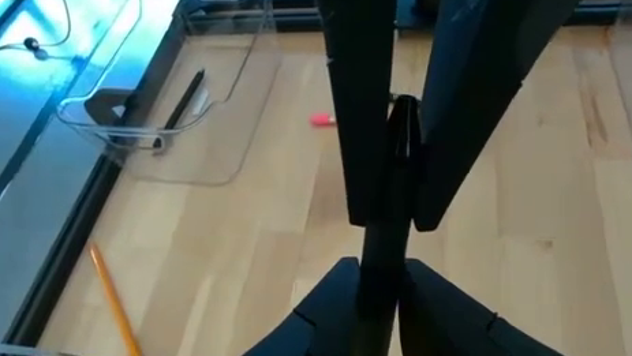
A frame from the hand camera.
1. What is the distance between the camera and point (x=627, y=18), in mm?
534 millimetres
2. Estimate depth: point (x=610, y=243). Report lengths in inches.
15.0 inches
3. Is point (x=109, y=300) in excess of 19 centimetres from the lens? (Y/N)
Y
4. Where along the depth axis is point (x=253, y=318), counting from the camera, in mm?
408 millimetres
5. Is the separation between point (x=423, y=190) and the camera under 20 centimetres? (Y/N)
Y
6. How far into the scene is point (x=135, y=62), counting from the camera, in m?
0.629 metres
